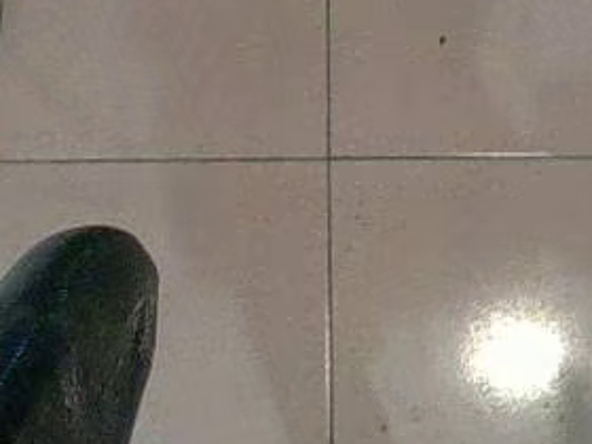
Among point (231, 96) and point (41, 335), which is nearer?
point (41, 335)

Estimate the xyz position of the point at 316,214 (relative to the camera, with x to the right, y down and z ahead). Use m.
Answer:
(0.017, -0.006, 0.694)

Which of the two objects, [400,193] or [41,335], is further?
[400,193]

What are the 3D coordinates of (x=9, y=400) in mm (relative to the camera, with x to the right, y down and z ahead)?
(-22, 14, 68)

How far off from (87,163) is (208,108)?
106 millimetres

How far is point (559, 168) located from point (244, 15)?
29.5cm

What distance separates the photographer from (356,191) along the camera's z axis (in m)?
0.698

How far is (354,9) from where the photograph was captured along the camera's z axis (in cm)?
73.8

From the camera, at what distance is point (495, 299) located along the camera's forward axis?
0.674 meters

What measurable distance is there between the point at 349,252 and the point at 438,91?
0.157 metres

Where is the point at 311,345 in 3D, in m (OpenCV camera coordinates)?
(0.014, 0.096, 0.671)

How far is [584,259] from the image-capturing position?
0.679m

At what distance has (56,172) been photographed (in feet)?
2.334

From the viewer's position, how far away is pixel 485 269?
2.230ft

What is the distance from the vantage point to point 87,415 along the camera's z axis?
3.16 inches

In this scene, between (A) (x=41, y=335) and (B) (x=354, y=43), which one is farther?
(B) (x=354, y=43)

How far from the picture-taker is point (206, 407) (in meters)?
0.662

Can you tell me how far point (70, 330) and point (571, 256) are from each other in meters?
0.650

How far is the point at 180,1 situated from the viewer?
0.746 meters

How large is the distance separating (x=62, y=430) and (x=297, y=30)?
0.685 meters

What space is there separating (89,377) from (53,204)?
649 mm
